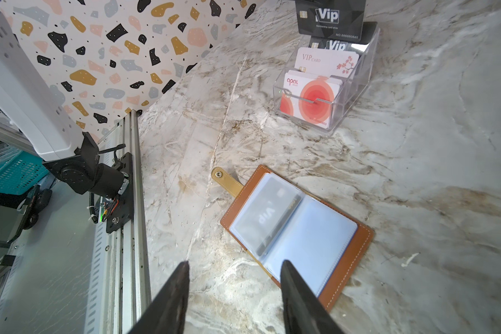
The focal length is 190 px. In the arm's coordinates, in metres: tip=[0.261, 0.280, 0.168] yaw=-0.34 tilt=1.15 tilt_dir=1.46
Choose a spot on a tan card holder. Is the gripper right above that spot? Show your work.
Tan card holder: pixel (361, 238)
Spot straight below the gripper: (296, 290)
Offset right in the picture ≈ 0.074 m
Offset up in the picture ≈ 0.039 m
Picture right, in the arm's axes = (cos(yaw), sin(yaw)) = (cos(-0.34), sin(-0.34)) = (0.943, -0.333)
Picture up, in the arm's axes = (-sin(yaw), cos(yaw)) = (0.333, 0.943)
Move = offset right × picture right + offset up × picture up = 0.074 × (0.943, -0.333) + 0.039 × (0.333, 0.943) = (0.083, 0.012) m
New position = tip + move = (0.261, 0.280) + (0.083, 0.012) = (0.344, 0.292) m
Distance to move = √(0.083² + 0.012²) = 0.084 m
Lined up (within 0.02 m)? 0.084 ≥ 0.02, so no
